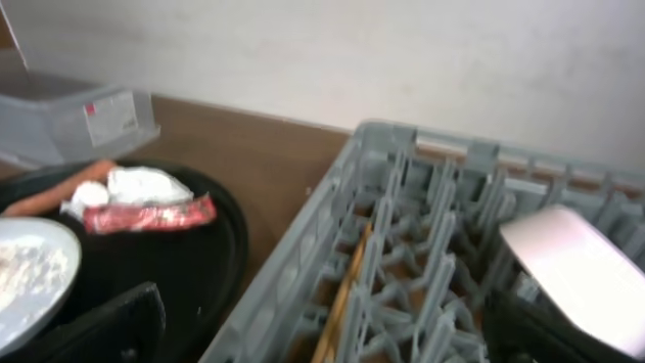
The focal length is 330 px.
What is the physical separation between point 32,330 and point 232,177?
279mm

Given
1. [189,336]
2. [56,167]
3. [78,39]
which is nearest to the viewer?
[189,336]

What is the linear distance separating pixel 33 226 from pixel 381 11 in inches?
21.43

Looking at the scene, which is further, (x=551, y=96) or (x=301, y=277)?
(x=551, y=96)

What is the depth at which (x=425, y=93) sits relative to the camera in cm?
57.2

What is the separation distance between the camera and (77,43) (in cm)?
76.6

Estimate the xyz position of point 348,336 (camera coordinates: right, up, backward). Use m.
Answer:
(0.017, -0.104, -0.223)

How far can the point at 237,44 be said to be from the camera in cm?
63.9

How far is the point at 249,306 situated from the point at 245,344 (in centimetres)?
1.9

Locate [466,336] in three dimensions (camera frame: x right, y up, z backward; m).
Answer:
(0.115, -0.125, -0.266)

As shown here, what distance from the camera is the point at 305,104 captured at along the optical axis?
0.65 meters

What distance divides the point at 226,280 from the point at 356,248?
13.0 cm

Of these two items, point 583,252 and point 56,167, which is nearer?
point 583,252

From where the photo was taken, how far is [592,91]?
0.49m

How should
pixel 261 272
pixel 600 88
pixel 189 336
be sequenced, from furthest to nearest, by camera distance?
1. pixel 600 88
2. pixel 189 336
3. pixel 261 272

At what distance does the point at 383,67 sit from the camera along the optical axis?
574mm

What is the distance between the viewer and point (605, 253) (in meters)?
0.22

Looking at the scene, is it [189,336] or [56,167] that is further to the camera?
[56,167]

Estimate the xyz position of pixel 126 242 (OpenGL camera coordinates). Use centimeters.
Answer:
(-21.0, -6.6, -35.0)

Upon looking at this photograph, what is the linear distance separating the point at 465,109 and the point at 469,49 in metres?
0.10

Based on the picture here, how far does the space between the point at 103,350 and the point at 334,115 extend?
60.2 centimetres

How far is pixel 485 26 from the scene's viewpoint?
1.636 ft

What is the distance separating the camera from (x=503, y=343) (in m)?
0.09
